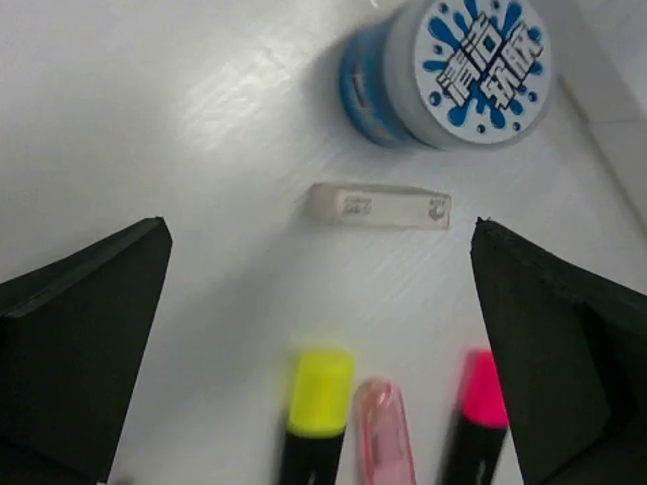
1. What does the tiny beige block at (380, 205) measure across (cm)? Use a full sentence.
In reality, the tiny beige block at (380, 205) is 1.7 cm wide.
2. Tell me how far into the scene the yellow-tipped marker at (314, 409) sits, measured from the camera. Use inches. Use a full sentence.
In camera coordinates, the yellow-tipped marker at (314, 409) has a depth of 9.0 in.
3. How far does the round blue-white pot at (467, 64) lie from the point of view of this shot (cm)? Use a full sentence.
The estimated depth of the round blue-white pot at (467, 64) from the camera is 18.5 cm.
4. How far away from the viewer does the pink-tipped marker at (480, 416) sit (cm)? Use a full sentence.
Seen from the camera, the pink-tipped marker at (480, 416) lies at a depth of 26.0 cm.
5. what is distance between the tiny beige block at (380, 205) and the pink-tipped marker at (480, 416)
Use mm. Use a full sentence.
The real-world distance between the tiny beige block at (380, 205) and the pink-tipped marker at (480, 416) is approximately 126 mm.
